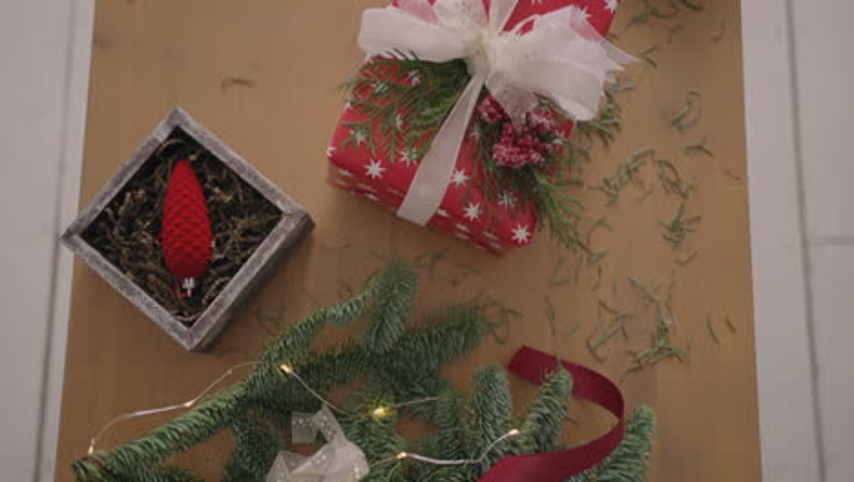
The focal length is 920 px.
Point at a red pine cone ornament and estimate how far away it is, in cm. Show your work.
Pixel: (185, 229)
Edge pixels: (183, 159), (188, 296)
Size in the image = √((188 − 183)² + (296 − 159)²) = 137 px
Actual size ≈ 9.6 cm
Distance from the camera = focal length × actual size / size in the image = 920 × 9.6 / 137 = 64.5 cm
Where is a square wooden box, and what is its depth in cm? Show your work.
Pixel: (243, 274)
Edge pixels: (83, 210), (281, 258)
Size in the image = √((281 − 83)² + (258 − 210)²) = 204 px
Actual size ≈ 14.5 cm
Distance from the camera = focal length × actual size / size in the image = 920 × 14.5 / 204 = 65.4 cm
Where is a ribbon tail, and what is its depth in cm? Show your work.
Pixel: (440, 159)
Edge pixels: (413, 221), (480, 75)
Size in the image = √((480 − 413)² + (221 − 75)²) = 161 px
Actual size ≈ 11.4 cm
Distance from the camera = focal length × actual size / size in the image = 920 × 11.4 / 161 = 65.1 cm
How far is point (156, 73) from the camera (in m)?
0.772
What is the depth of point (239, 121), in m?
0.770
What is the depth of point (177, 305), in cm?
66.7
